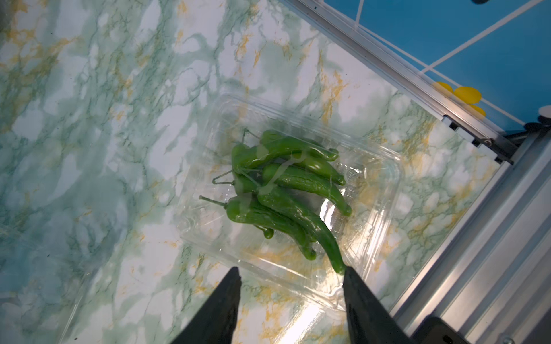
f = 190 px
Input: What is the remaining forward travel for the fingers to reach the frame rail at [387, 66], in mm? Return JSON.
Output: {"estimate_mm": 180}
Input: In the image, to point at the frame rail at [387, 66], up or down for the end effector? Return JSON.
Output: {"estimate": "up"}
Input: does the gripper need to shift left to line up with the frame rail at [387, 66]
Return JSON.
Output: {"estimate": false}
